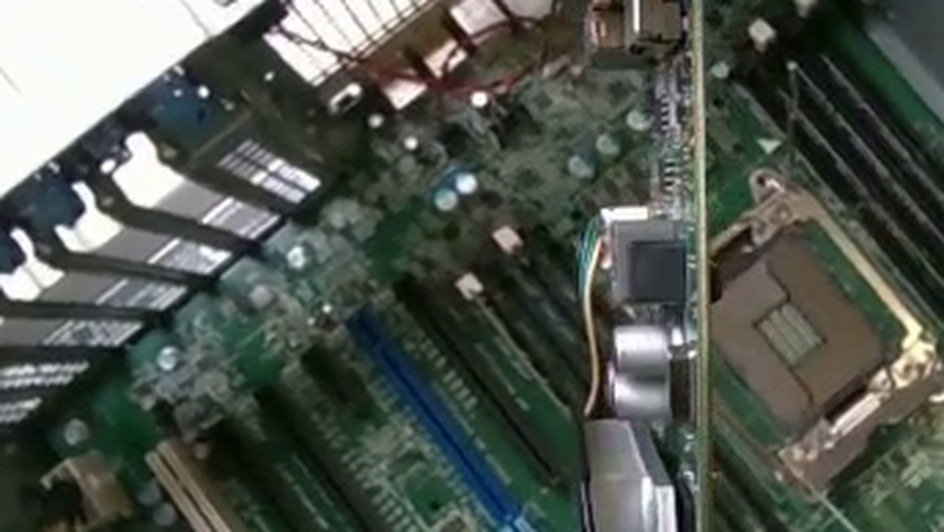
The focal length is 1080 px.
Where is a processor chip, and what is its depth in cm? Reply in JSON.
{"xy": [791, 330], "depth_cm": 37.9}
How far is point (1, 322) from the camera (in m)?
0.295
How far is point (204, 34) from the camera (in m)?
0.247
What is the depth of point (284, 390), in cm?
38.5
